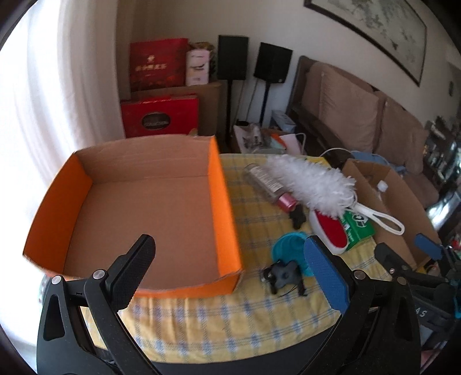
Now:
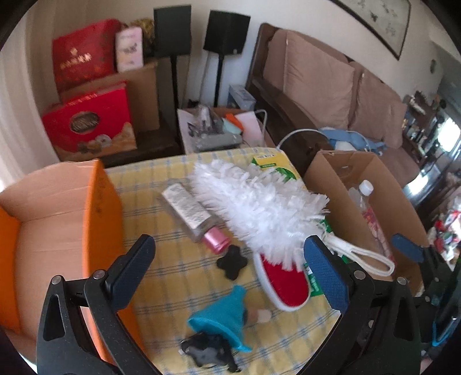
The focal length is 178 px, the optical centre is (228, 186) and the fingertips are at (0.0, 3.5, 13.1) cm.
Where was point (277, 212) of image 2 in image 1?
[327, 180]
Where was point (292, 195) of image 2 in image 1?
[335, 172]
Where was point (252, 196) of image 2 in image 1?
[312, 172]
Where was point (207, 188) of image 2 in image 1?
[280, 169]
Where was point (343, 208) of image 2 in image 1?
[367, 196]
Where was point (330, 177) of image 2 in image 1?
[356, 175]
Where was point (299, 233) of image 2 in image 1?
[341, 192]
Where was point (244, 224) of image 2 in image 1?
[307, 188]
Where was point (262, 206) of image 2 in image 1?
[318, 177]
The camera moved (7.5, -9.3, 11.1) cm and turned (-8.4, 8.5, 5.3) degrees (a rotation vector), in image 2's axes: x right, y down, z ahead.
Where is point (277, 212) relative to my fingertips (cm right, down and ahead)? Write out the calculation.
Same point in image 1: (327, 180)
Lens distortion: noticeable, but triangulation still works here
Without the rotation = (327, 180) rotated by (8.4, -8.5, -5.3) degrees = (294, 147)
Shift in y = 147 - 212 = -65 px
Pixels from centre = 147 - 186 = -39 px
Depth = (focal length × move down - pixels from centre × move ahead) / shift = (178 × (-9.3) - (-39) × 11.1) / (-65) = (-1655.4 - (-432.9)) / (-65) = -1222.5 / (-65) = 18.8 cm
Right of the camera ≈ 5.4 cm
Down from the camera ≈ 2.9 cm
From the fingertips = (right, down, depth) - fingertips = (5.4, 2.9, 18.8) - (0.0, 3.5, 13.1) = (5.4, -0.6, 5.7) cm
Between the fingers? no
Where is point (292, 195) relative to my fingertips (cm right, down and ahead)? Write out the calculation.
Same point in image 1: (335, 172)
Lens distortion: too large to triangulate
Depth by eye ≈ 19.2 cm
Right of the camera ≈ 7.1 cm
Down from the camera ≈ 1.1 cm
From the fingertips = (right, down, depth) - fingertips = (7.1, 1.1, 19.2) - (0.0, 3.5, 13.1) = (7.1, -2.4, 6.1) cm
Between the fingers? no
